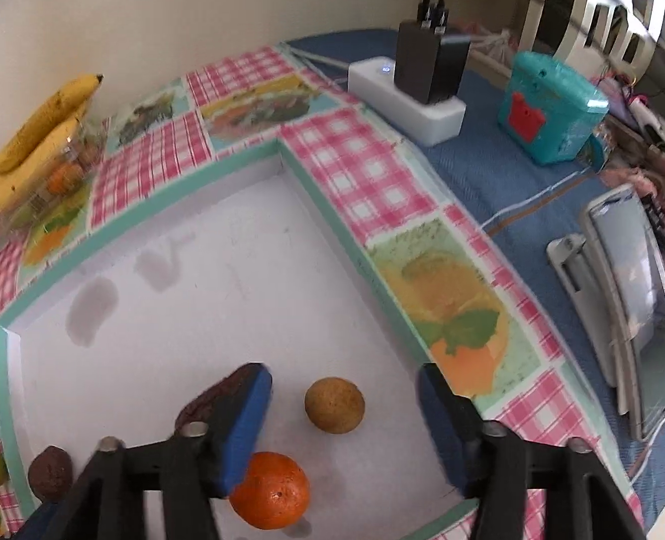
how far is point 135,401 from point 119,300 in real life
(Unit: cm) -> 7.0
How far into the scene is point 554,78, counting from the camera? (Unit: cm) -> 16.0
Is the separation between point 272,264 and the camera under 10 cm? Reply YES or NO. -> NO
